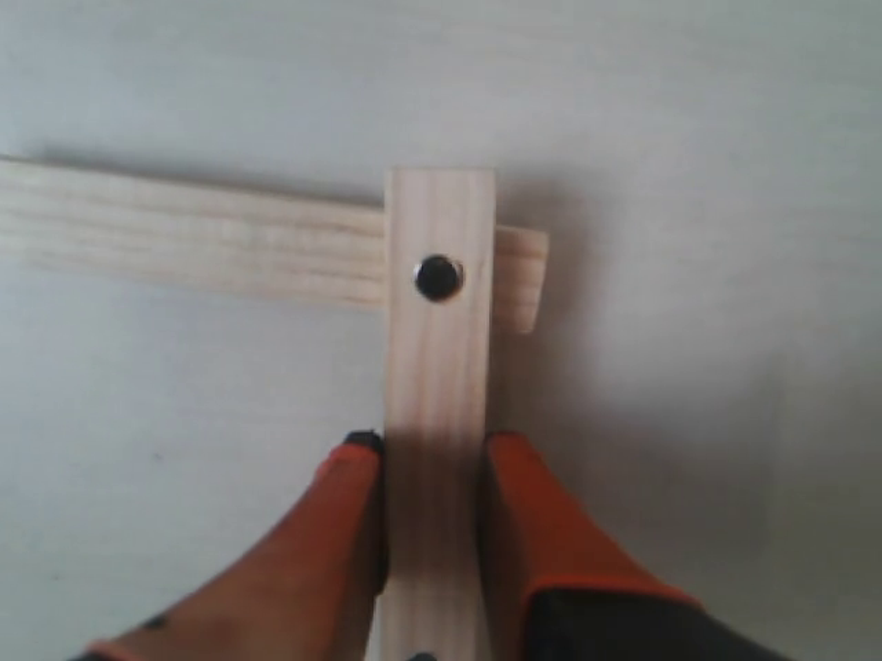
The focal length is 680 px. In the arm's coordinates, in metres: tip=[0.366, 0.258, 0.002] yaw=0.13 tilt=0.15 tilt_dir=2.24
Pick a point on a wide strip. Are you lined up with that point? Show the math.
Wide strip: pixel (438, 358)
Going straight down, the gripper lands at: (436, 482)
Error right in the picture ≈ 0.000 m
Error up in the picture ≈ 0.026 m
Picture right, in the arm's axes = (cos(yaw), sin(yaw)) = (cos(0.13), sin(0.13)) = (0.992, 0.130)
Picture up, in the arm's axes = (-sin(yaw), cos(yaw)) = (-0.130, 0.992)
Move = error right · picture right + error up · picture up = 0.000 · (0.992, 0.130) + 0.026 · (-0.130, 0.992) = (-0.003, 0.026) m
Target = tip + move = (0.366, 0.258) + (-0.003, 0.026) = (0.363, 0.284) m
Distance to move = √((-0.003)² + 0.026²) = 0.026 m
Lined up (within 0.02 m)? 0.026 ≥ 0.02, so no
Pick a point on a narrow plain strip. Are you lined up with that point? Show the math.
Narrow plain strip: pixel (195, 234)
Going straight down, the gripper lands at: (436, 482)
Error right in the picture ≈ -0.044 m
Error up in the picture ≈ 0.041 m
Picture right, in the arm's axes = (cos(yaw), sin(yaw)) = (cos(0.13), sin(0.13)) = (0.992, 0.130)
Picture up, in the arm's axes = (-sin(yaw), cos(yaw)) = (-0.130, 0.992)
Move = error right · picture right + error up · picture up = -0.044 · (0.992, 0.130) + 0.041 · (-0.130, 0.992) = (-0.049, 0.035) m
Target = tip + move = (0.366, 0.258) + (-0.049, 0.035) = (0.317, 0.293) m
Distance to move = √((-0.049)² + 0.035²) = 0.060 m
Lined up (within 0.02 m)? 0.060 ≥ 0.02, so no
